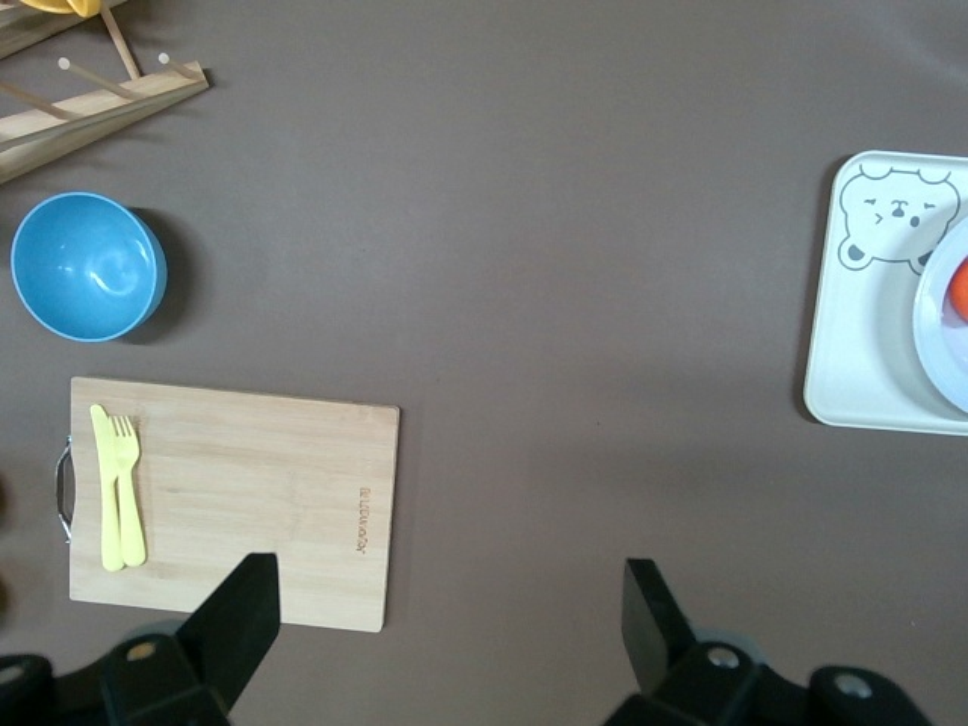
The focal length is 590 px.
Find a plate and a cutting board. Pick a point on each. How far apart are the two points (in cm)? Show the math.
Plate: pixel (940, 325), depth: about 57.6 cm
Cutting board: pixel (239, 472), depth: about 59.0 cm
Offset in the image plane: about 71.4 cm
Depth offset = 59.0 - 57.6 = 1.4 cm
Straight-line distance = sqrt(offset in the image plane^2 + depth offset^2) = sqrt(71.4^2 + 1.4^2) = 71.4 cm
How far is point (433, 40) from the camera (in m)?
0.555
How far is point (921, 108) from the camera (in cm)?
55.9
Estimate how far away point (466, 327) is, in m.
0.585
